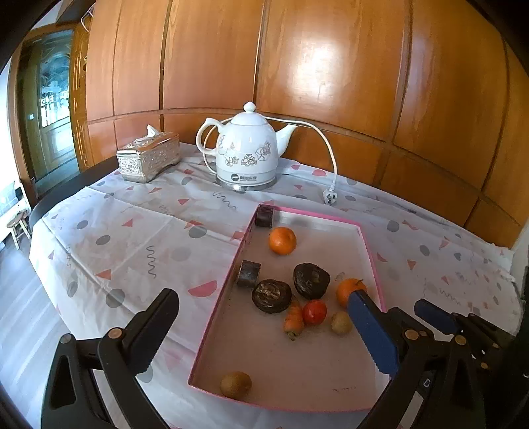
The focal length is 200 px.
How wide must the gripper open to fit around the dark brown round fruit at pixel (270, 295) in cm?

Something like 4.3 centimetres.

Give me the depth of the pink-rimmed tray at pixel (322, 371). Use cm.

Estimated at 16.2 centimetres.

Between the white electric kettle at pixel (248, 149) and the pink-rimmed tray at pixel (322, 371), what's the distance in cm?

Just about 39.9 centimetres.

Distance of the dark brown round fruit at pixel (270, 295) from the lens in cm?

Maybe 21.1 centimetres.

